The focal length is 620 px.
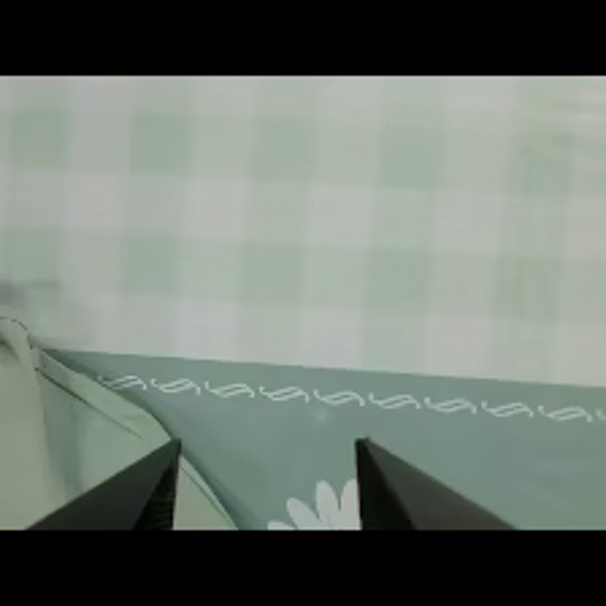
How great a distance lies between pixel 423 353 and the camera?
39.7 cm

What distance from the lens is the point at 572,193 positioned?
391 millimetres

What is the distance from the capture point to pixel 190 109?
0.40m

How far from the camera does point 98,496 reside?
147mm

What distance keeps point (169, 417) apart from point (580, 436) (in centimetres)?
26.3

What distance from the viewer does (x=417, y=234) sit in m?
0.40

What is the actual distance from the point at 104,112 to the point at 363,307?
210mm

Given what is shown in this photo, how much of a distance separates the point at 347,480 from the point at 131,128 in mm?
267

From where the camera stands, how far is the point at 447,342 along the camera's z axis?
1.299 ft

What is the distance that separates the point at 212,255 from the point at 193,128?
0.08 meters

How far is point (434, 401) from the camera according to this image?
15.66 inches

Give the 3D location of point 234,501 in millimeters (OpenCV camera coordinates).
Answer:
(-19, 107, 406)

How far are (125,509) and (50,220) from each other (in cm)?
30.8

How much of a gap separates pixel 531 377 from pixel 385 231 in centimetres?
13.1

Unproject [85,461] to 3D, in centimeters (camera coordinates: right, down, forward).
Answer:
(-11.6, 8.1, 40.8)

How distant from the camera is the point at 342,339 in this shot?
0.40 meters

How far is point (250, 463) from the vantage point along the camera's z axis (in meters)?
0.40

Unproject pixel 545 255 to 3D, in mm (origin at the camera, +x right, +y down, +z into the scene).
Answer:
(178, -52, 392)
